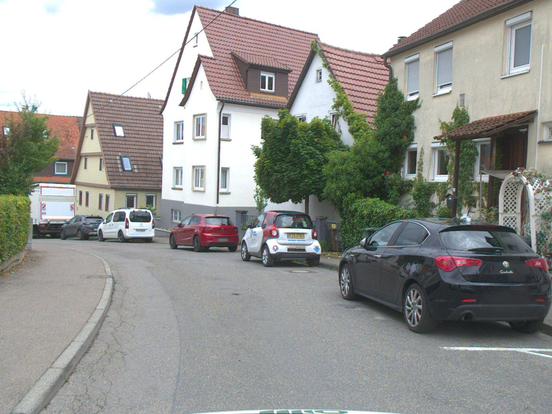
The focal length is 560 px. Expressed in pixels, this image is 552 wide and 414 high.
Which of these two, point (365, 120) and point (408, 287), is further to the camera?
point (365, 120)

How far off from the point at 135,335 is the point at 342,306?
12.0ft

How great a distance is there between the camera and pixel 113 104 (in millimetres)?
43411

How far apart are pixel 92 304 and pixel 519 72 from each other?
1079 centimetres

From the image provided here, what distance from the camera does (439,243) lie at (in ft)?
23.2

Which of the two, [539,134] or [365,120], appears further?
[365,120]

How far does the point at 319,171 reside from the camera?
69.1 feet

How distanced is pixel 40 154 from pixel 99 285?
10.1m

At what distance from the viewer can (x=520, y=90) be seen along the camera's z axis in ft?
43.0

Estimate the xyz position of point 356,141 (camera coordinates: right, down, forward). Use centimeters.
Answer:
(315, -245, 2179)

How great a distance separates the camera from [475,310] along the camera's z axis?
22.1 ft

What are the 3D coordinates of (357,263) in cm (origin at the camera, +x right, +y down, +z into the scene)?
(137, 91, 942)

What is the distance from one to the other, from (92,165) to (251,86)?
58.2 feet

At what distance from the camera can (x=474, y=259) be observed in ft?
22.4

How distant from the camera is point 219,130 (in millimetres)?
30807

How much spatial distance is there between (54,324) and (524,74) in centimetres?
1141

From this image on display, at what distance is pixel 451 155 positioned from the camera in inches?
613

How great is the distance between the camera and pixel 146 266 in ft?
51.0

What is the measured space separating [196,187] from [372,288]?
81.6 ft

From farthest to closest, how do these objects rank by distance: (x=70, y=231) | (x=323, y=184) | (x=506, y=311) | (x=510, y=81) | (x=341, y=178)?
(x=70, y=231) > (x=323, y=184) > (x=341, y=178) > (x=510, y=81) > (x=506, y=311)

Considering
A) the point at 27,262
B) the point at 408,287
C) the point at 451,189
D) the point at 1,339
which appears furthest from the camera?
the point at 451,189

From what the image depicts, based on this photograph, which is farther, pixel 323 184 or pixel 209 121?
pixel 209 121

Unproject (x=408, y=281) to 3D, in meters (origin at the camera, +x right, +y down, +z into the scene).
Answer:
(1.79, 0.96, 7.54)
